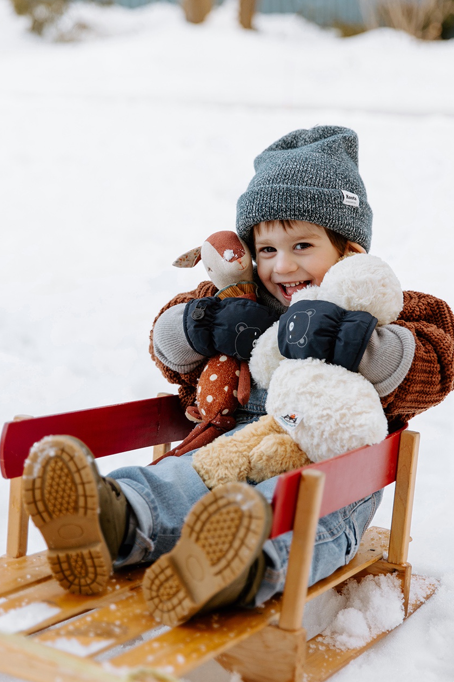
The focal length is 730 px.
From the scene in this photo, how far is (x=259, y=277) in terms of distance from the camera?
1.65m

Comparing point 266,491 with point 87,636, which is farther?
point 266,491

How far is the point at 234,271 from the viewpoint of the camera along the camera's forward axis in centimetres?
156

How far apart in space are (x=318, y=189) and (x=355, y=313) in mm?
334

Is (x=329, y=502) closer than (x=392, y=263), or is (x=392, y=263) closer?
(x=329, y=502)

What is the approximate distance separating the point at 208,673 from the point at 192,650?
31 centimetres

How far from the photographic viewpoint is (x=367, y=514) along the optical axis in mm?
1460

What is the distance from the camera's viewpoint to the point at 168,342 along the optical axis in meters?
1.57

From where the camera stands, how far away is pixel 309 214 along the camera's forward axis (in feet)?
4.92

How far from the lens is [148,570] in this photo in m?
1.08

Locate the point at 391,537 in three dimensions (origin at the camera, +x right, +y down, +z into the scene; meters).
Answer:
(0.34, 0.40, 1.51)

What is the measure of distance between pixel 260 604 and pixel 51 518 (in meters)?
0.36

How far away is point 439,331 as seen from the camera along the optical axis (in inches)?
55.5

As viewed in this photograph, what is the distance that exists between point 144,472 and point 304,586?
0.35 metres

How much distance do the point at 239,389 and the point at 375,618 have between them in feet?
1.67

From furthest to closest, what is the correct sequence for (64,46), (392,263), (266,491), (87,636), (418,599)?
(64,46)
(392,263)
(418,599)
(266,491)
(87,636)

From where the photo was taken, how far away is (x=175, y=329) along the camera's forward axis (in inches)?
61.3

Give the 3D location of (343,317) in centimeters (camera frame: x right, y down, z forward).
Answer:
(21, -4, 131)

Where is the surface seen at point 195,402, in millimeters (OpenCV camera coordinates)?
(-71, 137, 1640)

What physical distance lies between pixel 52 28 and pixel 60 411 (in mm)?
4647

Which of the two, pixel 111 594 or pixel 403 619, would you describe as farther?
pixel 403 619

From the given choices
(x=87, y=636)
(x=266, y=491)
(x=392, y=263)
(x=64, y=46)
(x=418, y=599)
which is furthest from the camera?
(x=64, y=46)

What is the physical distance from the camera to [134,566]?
128 centimetres
